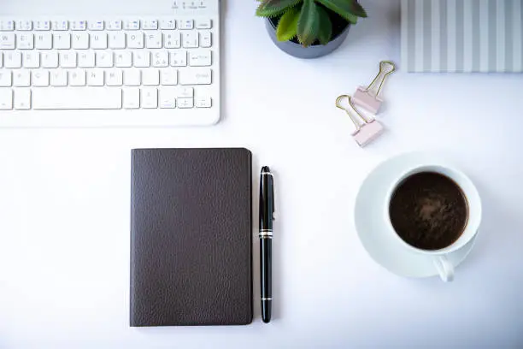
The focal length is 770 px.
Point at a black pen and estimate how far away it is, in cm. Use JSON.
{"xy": [266, 239], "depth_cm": 71.6}
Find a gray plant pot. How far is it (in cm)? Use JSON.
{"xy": [308, 50], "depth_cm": 71.3}
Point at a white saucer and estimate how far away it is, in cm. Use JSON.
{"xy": [379, 230], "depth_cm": 70.6}
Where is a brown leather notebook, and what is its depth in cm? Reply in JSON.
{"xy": [191, 237], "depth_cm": 71.7}
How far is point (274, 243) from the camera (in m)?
0.729
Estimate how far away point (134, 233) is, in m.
0.719
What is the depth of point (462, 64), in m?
0.734
